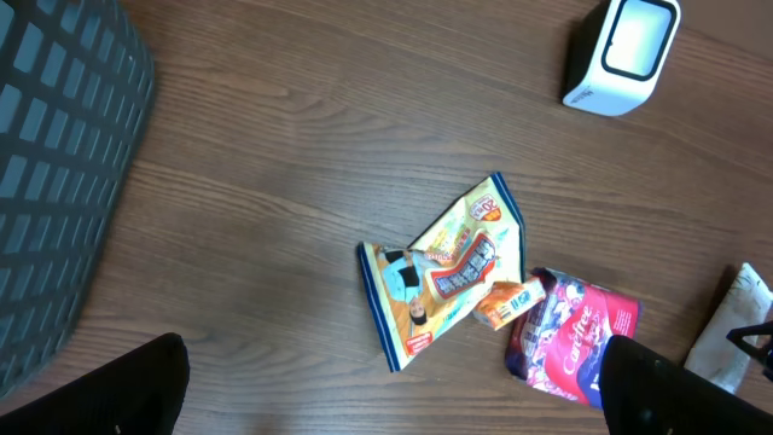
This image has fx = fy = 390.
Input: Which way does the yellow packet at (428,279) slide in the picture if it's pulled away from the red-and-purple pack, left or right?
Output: left
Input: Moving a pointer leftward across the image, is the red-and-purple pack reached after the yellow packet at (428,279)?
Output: no
